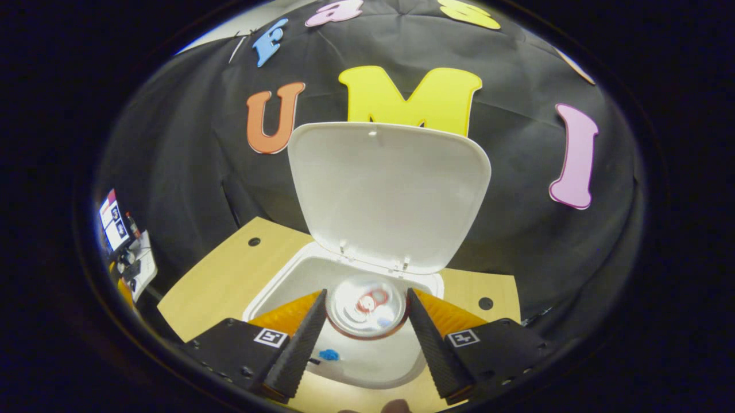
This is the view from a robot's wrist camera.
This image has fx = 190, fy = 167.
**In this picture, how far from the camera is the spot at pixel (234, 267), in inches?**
18.6 inches

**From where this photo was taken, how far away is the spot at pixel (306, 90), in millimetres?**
394 millimetres

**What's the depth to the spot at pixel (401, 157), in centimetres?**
13.5 centimetres

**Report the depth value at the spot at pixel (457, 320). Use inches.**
3.1 inches

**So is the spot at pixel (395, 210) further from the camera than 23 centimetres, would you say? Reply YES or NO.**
NO

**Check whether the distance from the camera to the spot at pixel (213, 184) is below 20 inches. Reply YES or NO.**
NO

